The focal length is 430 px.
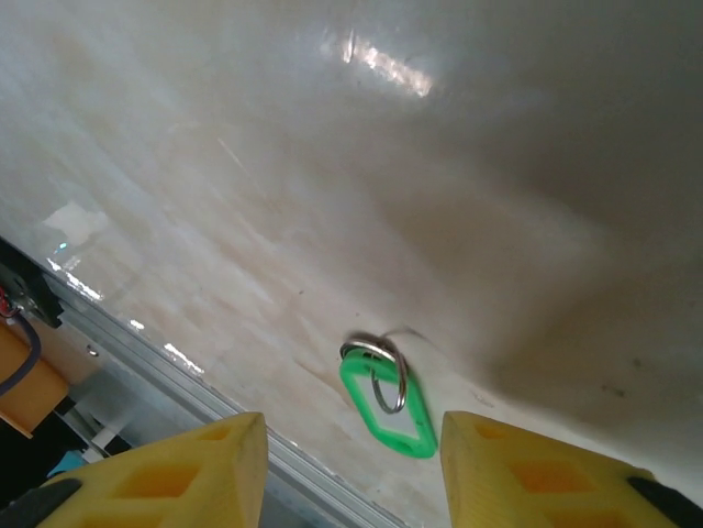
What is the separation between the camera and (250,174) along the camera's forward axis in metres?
0.091

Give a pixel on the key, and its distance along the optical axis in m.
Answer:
(387,398), 0.122 m

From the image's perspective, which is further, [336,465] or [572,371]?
[336,465]

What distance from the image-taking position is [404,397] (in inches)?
4.45

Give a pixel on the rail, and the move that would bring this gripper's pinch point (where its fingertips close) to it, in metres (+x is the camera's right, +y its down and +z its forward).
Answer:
(186,384), offset (-0.093, 0.029, 0.146)

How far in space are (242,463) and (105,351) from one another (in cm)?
26.9

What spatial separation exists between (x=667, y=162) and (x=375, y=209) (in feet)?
0.144

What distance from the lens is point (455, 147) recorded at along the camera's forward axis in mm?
63

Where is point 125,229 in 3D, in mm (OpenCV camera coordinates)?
(-76, -13, 144)

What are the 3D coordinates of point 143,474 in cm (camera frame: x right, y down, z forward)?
(-3.4, 3.4, 7.0)

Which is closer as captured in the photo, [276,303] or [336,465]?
[276,303]

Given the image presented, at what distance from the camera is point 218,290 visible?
0.137m

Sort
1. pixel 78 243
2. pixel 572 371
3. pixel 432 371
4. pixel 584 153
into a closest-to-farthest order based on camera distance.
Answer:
pixel 584 153, pixel 572 371, pixel 432 371, pixel 78 243

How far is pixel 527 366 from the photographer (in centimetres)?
8.5

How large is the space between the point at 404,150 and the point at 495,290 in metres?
0.030

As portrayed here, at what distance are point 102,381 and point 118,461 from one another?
0.388m

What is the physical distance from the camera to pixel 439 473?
0.461 ft

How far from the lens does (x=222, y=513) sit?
6.6cm

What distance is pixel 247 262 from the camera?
116 mm
